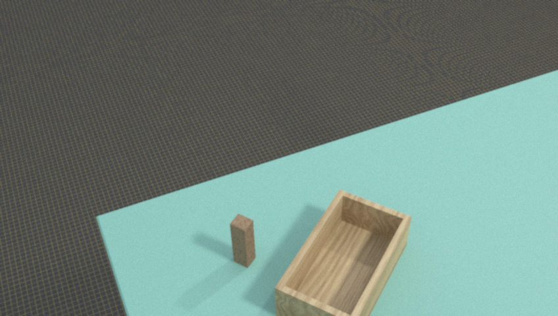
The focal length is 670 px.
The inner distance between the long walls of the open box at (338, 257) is 6.1 cm.
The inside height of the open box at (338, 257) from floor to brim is 3.6 cm.
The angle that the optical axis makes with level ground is 44 degrees.
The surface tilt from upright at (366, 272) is 90 degrees.
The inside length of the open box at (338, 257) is 11.7 cm.
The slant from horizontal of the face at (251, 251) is 90 degrees.
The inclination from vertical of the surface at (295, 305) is 0 degrees.
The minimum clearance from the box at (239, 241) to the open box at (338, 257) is 4.8 cm.
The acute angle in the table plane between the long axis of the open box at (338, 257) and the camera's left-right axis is 61 degrees.
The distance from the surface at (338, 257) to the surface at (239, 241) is 9.7 cm.
